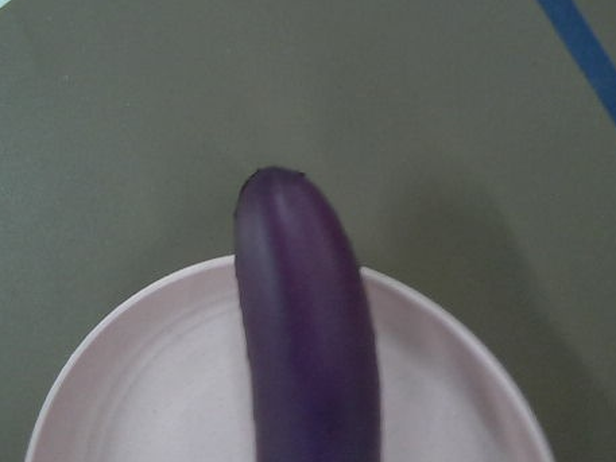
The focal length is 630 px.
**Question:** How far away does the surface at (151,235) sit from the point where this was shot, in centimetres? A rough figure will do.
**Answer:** 27 centimetres

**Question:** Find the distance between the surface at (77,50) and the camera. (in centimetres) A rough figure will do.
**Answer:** 27 centimetres

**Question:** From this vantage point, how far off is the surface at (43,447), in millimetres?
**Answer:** 250 millimetres

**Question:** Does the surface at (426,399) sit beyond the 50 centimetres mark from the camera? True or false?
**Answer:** False

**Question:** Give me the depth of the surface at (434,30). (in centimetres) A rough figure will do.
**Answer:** 24 centimetres

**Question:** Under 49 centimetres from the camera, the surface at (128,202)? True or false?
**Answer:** True

